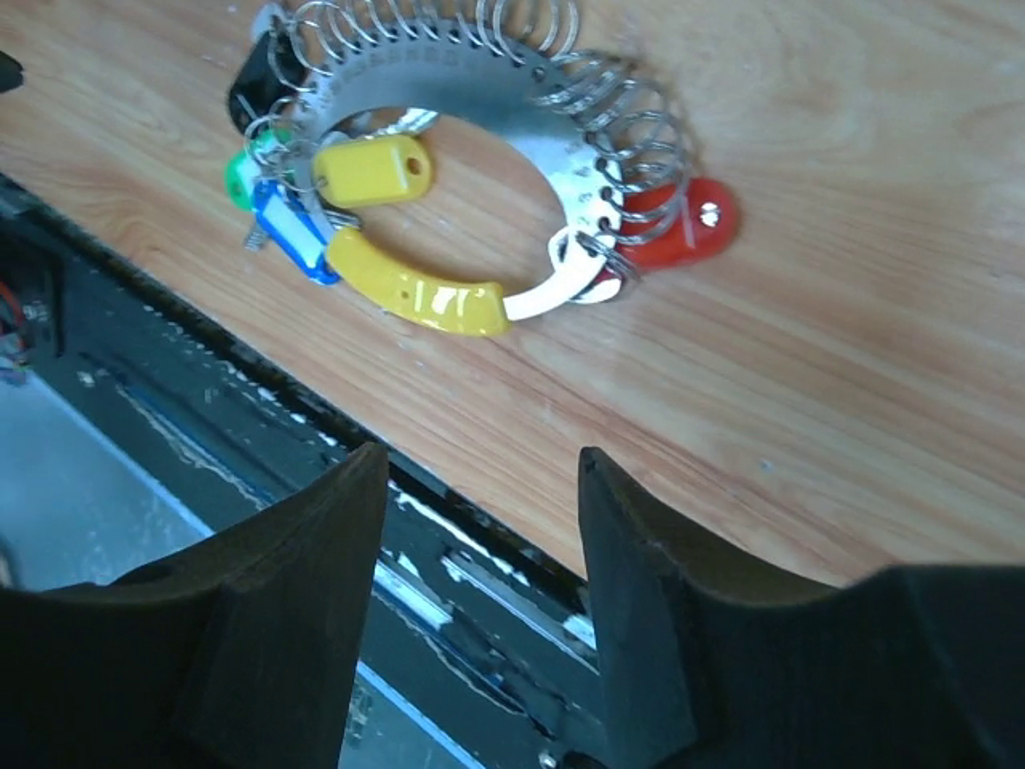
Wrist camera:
<question>Suppose the camera sits at the origin with axes x forward, y right, z down. Where, in inches, is the yellow handle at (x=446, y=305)?</question>
<answer>(8.1, -0.8, -1.0)</answer>
<question>How is the yellow-headed key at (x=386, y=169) positioned relative to the camera? Give its x, y, z in inches, where the axes are x forward, y right, z down.</question>
<answer>(8.4, -1.6, -2.8)</answer>
